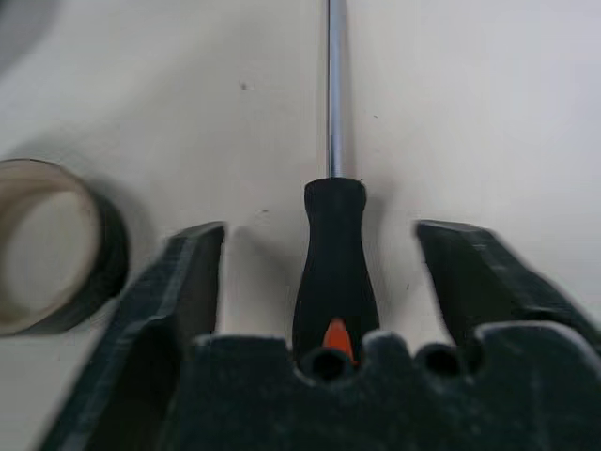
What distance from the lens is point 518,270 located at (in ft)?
0.230

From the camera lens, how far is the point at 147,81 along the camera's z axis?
0.129m

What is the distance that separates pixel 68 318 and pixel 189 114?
7.3cm

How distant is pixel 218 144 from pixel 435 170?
7.0cm

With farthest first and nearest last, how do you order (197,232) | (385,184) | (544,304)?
(385,184)
(197,232)
(544,304)

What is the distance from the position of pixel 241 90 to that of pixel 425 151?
6.5cm

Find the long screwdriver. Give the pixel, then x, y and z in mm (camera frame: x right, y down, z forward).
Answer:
[332, 273], at (10, 14, 103)

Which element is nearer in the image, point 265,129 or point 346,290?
point 346,290

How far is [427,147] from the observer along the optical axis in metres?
0.121

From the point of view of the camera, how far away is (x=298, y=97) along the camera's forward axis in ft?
0.416

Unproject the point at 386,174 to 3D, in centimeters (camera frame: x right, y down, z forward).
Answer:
(2.8, -1.5, 11.8)

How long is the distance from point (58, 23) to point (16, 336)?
110 mm

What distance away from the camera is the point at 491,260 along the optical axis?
73 mm

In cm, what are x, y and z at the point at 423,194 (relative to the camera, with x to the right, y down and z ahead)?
(3.9, -0.8, 11.6)

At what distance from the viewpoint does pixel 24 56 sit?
131 millimetres

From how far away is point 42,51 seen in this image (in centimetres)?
13.2

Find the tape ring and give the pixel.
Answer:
[53, 246]

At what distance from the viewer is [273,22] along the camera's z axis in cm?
13.5

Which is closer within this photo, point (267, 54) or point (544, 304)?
point (544, 304)
